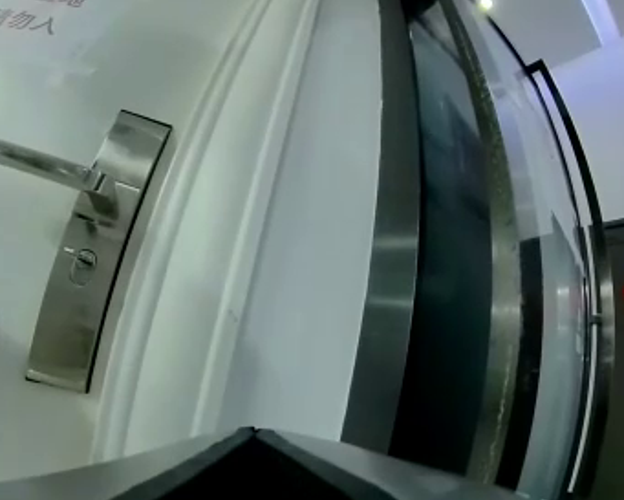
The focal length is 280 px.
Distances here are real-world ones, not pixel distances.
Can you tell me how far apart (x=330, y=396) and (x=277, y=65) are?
18.48 inches

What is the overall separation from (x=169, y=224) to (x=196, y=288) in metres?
0.07

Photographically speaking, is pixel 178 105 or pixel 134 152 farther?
pixel 178 105

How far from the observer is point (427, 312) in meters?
0.34

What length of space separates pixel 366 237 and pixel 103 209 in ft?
1.15

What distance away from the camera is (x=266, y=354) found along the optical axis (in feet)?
0.96

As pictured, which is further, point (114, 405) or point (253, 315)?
point (253, 315)

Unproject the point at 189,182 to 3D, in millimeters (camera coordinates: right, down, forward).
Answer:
(-130, -78, 283)

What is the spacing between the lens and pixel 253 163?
0.32 metres

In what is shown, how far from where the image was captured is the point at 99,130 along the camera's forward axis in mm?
269

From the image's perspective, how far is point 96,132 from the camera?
0.27 meters

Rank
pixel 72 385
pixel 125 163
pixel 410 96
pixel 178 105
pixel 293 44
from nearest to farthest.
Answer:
pixel 72 385 < pixel 125 163 < pixel 178 105 < pixel 293 44 < pixel 410 96

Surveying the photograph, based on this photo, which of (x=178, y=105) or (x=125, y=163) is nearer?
(x=125, y=163)

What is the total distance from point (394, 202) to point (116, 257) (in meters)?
0.38

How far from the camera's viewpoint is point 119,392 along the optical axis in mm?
196

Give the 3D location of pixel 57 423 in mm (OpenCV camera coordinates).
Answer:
(-251, 168, 168)

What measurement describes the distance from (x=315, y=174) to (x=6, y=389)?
18.06 inches

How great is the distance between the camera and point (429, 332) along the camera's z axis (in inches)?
12.86

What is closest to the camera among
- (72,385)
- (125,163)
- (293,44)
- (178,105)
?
(72,385)

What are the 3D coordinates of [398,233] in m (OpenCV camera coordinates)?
(0.122, -0.025, 0.400)

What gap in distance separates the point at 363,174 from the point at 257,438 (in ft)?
1.41

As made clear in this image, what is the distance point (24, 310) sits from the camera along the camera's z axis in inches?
7.21

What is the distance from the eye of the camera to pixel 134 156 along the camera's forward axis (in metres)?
0.28
